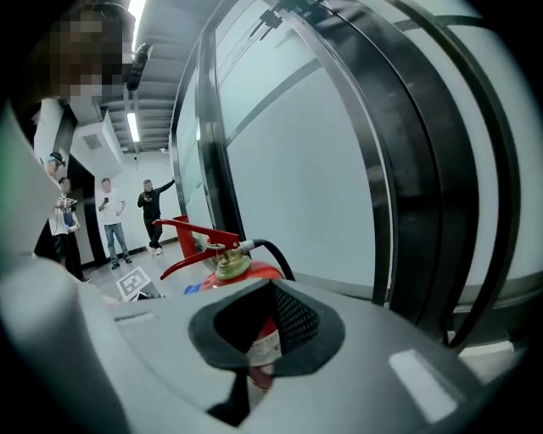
Seen from the camera, which is farther off, the surface at [376, 286] or the surface at [336, 277]?
Answer:
The surface at [336, 277].
What is the true 3D distance from the surface at [375, 203] to the surface at [335, 259]?
Answer:
22.1 cm.
I need the depth offset of the surface at [226, 102] relative to the surface at [268, 125], please.
Answer:
14.8 cm.
I want to know how far the surface at [375, 203] is from the camera.
Answer:
16.1 cm.
How far back from the lens is the surface at [335, 259]?
Answer:
32.8 cm.
is the surface at [254, 254] further away than 80 cm from cam
Return a boolean.
Answer:
False
So how far is the surface at [268, 125] from the surface at [376, 286]?
Answer:
52.2 cm.
